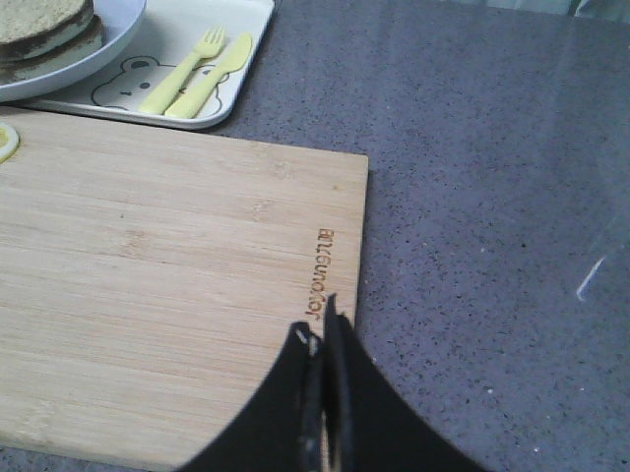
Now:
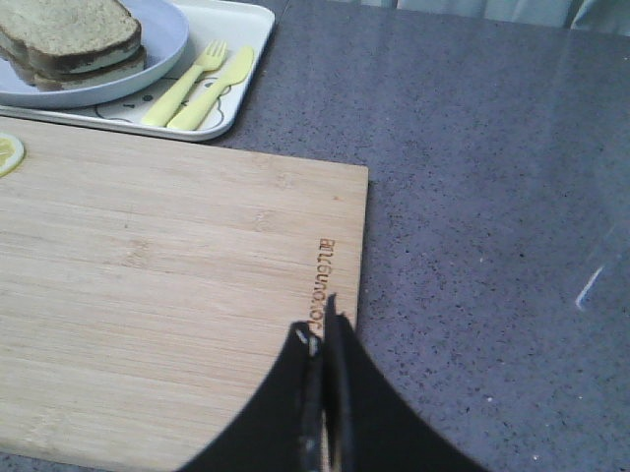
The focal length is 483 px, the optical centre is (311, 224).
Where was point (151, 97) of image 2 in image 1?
[148, 85]
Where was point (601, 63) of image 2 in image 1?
[605, 51]
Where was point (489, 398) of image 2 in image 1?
[490, 390]
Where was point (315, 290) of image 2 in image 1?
[314, 281]
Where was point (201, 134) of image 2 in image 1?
[198, 122]
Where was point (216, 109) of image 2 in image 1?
[214, 97]
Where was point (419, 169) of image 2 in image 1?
[420, 158]
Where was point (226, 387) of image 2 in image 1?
[224, 379]
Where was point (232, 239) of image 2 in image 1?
[230, 229]
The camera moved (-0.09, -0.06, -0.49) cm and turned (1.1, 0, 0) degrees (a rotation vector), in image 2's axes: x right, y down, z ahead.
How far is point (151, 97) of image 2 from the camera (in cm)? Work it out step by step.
In image 1: (148, 85)
Lens distortion: small
Corrected for the turn = (148, 85) rotated by (-1.1, 0, 0) degrees = (149, 95)
Disparity in x = 149 − 151 = -2 px, too small to triangulate
Estimated depth ≈ 45.7 cm
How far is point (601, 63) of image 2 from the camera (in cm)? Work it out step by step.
In image 1: (605, 51)
Lens distortion: small
Corrected for the turn = (605, 51) rotated by (-1.1, 0, 0) degrees = (603, 61)
Disparity in x = 603 − 601 = 2 px, too small to triangulate
Estimated depth ≈ 58.2 cm
